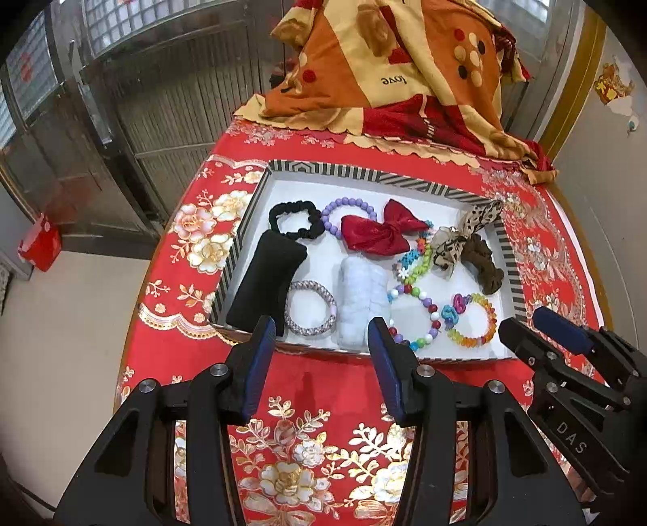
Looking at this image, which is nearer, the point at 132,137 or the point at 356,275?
the point at 356,275

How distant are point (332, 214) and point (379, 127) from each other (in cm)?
23.5

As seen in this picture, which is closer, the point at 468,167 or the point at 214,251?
the point at 214,251

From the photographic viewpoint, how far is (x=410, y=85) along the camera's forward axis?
0.407 m

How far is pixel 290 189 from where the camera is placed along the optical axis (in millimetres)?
330

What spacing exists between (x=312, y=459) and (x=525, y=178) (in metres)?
0.652

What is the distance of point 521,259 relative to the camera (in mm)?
292

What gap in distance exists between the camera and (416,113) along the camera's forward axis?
436 mm

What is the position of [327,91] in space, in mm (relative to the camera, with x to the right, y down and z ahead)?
(15, -344, 410)

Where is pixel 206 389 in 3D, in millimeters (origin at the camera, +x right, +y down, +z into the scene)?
(-37, 40, 67)

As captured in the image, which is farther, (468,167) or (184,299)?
(468,167)

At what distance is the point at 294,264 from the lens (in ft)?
0.802

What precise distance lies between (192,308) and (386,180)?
287 mm

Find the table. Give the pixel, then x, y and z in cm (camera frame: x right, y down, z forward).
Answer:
[323, 388], at (0.3, 11.4, 21.0)

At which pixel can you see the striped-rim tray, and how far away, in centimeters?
[364,172], 31.0 centimeters

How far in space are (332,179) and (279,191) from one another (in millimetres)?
74

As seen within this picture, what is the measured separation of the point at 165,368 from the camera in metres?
0.206

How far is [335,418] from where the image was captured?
19.6cm

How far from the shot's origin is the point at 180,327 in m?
0.231
